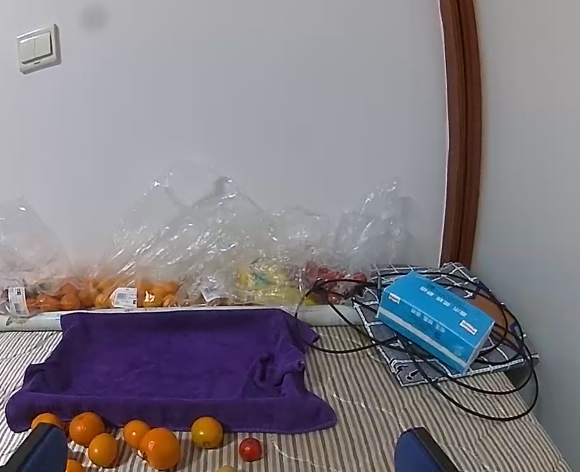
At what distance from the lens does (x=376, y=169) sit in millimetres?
741

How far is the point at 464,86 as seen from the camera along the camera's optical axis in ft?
2.217

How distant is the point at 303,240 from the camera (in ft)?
2.145

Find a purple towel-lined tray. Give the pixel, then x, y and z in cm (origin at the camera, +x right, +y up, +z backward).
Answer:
(173, 361), at (-16.0, -17.2, -49.7)

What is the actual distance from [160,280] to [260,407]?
0.358 m

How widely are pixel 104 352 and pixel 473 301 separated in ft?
2.018

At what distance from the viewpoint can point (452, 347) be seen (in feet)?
1.540

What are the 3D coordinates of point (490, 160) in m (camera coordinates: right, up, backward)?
(0.383, 0.159, -0.667)

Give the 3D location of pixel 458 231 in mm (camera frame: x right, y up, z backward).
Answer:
(353, 22, -765)

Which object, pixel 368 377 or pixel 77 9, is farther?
pixel 77 9

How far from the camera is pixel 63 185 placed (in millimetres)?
656

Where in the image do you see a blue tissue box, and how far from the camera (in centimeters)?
[434, 320], 48.3 centimeters

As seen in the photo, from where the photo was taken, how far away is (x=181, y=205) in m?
0.677

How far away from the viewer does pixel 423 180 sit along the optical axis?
2.497 feet

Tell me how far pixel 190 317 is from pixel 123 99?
0.413 m

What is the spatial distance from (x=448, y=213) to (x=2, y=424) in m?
0.866

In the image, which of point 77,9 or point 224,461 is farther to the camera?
point 77,9

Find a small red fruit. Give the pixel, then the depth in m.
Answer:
(250, 448), 0.344 m

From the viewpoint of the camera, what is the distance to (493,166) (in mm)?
656

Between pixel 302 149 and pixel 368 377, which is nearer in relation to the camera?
pixel 368 377
